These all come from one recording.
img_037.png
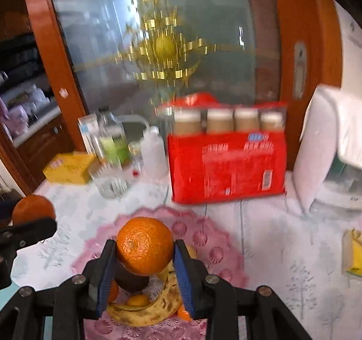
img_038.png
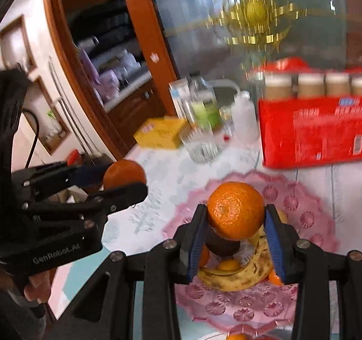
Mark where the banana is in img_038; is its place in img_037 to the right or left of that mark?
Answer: Left.
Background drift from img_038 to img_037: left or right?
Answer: Left.
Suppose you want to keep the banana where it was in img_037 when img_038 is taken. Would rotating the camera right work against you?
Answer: No.
